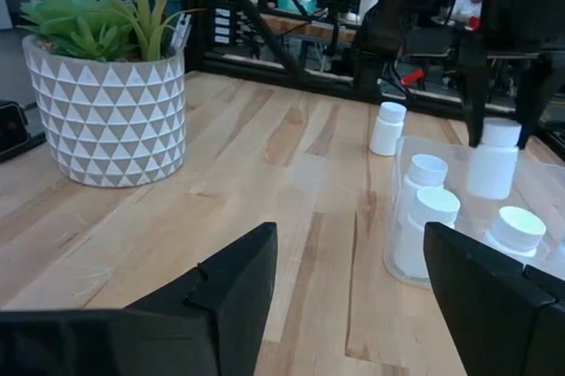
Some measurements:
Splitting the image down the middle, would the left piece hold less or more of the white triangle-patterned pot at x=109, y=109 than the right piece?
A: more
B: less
A
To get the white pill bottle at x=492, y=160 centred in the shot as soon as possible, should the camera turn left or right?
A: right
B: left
A
